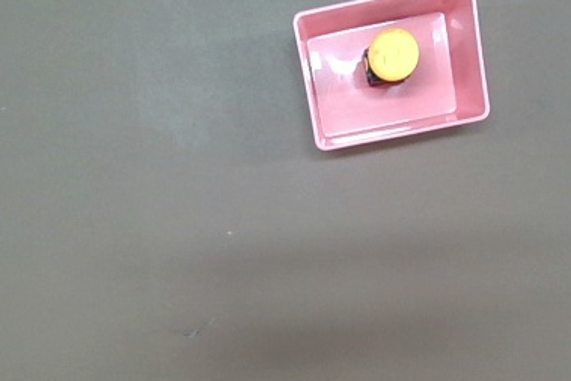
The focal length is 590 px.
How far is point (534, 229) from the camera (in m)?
0.563
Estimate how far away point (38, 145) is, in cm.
54.4
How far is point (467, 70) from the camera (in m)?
0.491
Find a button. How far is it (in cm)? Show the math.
Location: (392, 53)
Edge pixels: (392, 27), (392, 82)
Apparent size = 82 - 27 = 55 px
Real size: about 4.1 cm
Depth = focal length * real size / apparent size = 590 * 4.1 / 55 = 44.0 cm
